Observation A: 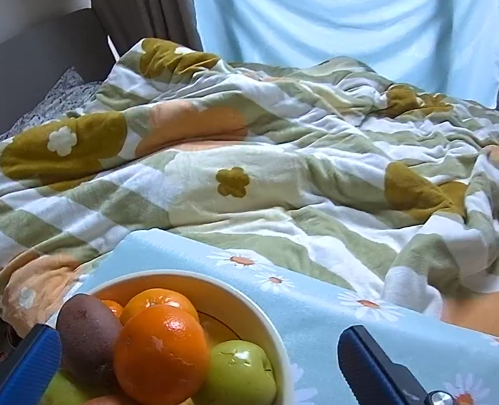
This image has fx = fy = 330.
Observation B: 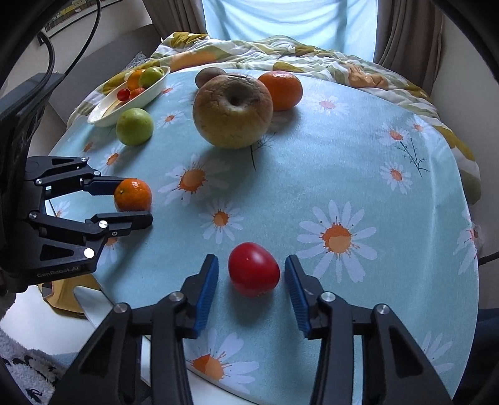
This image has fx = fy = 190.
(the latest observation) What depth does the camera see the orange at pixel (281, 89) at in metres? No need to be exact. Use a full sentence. The orange at pixel (281, 89) is at a depth of 0.17 metres.
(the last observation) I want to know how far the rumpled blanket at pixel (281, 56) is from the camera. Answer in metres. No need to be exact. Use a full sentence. The camera's distance to the rumpled blanket at pixel (281, 56) comes out to 0.76 metres.
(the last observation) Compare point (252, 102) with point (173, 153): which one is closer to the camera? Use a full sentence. Of point (252, 102) and point (173, 153), the one in front from the camera's view is point (252, 102).
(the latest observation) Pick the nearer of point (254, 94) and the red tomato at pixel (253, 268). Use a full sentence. Of the two, point (254, 94) and the red tomato at pixel (253, 268), the one nearest the camera is the red tomato at pixel (253, 268).
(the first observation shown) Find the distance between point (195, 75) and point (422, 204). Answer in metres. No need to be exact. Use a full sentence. The distance of point (195, 75) from point (422, 204) is about 0.63 metres.
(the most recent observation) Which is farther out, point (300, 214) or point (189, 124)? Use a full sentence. Between point (300, 214) and point (189, 124), the more distant from the lens is point (189, 124).
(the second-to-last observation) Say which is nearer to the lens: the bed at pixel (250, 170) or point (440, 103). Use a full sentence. Depth-wise, of the bed at pixel (250, 170) and point (440, 103), the nearer is the bed at pixel (250, 170).
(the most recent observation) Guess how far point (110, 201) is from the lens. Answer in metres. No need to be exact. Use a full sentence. The estimated depth of point (110, 201) from the camera is 0.17 metres.
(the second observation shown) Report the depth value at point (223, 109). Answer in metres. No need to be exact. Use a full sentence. The distance from the camera to point (223, 109) is 0.13 metres.
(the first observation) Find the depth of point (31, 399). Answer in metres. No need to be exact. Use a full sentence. Along the camera's viewing axis, point (31, 399) is 0.07 metres out.
